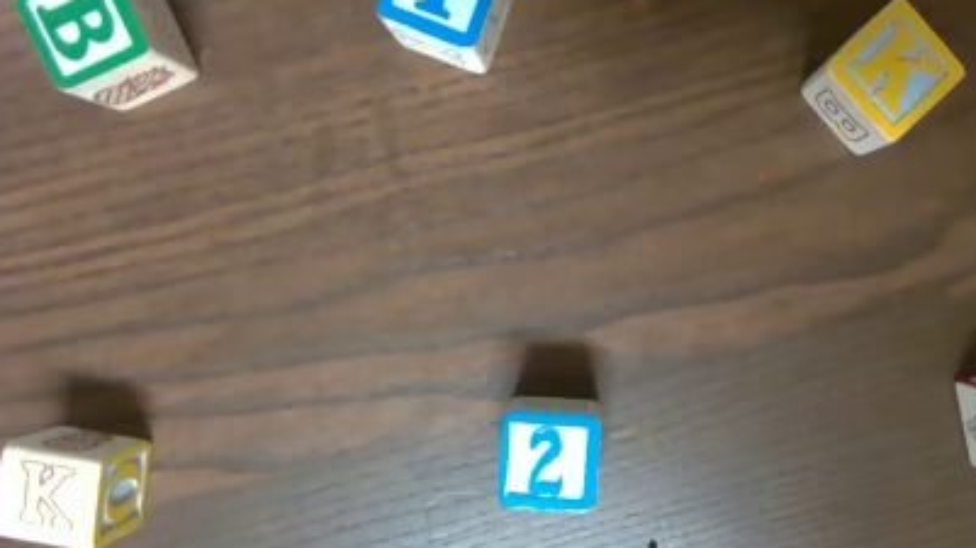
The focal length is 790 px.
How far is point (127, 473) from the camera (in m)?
0.26
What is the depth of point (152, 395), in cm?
26.5
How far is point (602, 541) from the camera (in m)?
0.27
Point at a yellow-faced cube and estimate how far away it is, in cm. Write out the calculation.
Position in the image: (892, 71)
Edges: (847, 41), (919, 118)
Size in pixels = √((919 − 847)² + (118 − 41)²) = 105 px
Physical size ≈ 3.0 cm
Distance from the camera = focal length × physical size ÷ size in pixels = 790 × 3.0 ÷ 105 = 22.6 cm
